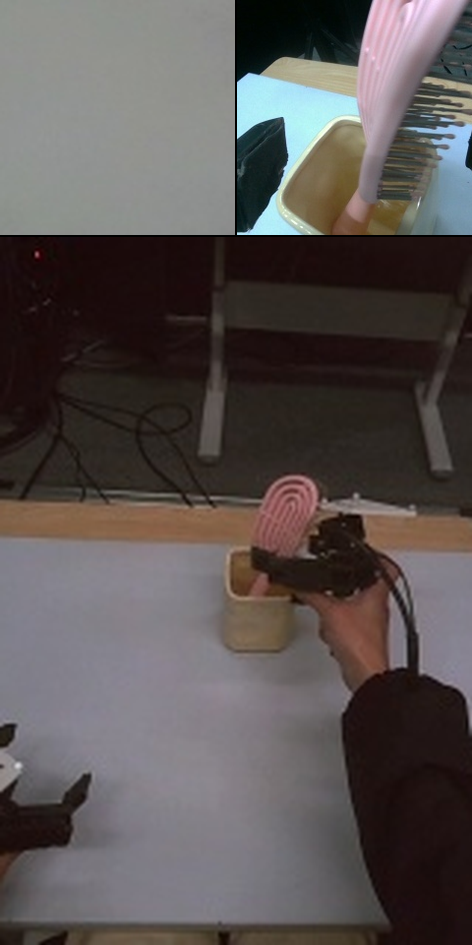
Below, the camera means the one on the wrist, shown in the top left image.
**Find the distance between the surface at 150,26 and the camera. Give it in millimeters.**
251 millimeters.

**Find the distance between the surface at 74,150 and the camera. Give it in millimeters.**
187 millimeters.

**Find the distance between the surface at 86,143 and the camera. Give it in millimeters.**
190 millimeters.

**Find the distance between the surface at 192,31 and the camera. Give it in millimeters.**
250 millimeters.

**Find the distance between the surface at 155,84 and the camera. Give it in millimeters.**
219 millimeters.

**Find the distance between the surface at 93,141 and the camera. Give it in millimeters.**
192 millimeters.

